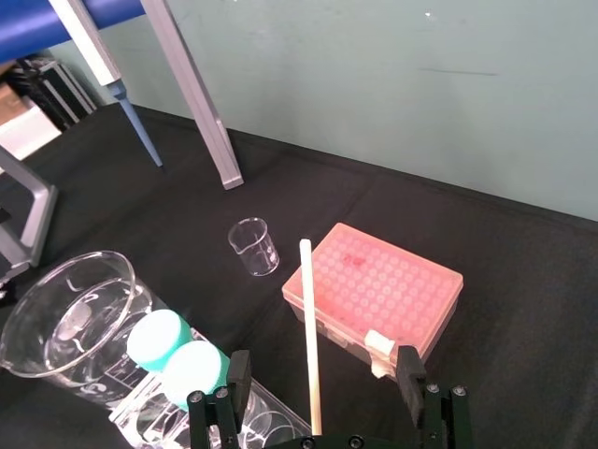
How far into the scene is the point at (268,104), counting from the camera (millimetres)? Digits only. 918
Can you tell if the point at (220,322) is closer to the camera than the point at (519,198)? yes
Depth reading at the point at (68,80) (millimetres)? Digits only. 1384
I'm trying to figure out if the point at (469,389) or the point at (240,336) is closer to the camera. Which? point at (469,389)
Find the distance between the point at (68,80) and the point at (276,280). Give it in millimetres. Digits only. 1464
What's the range from the camera to the point at (276,280) (millimetres)? Digits only. 374
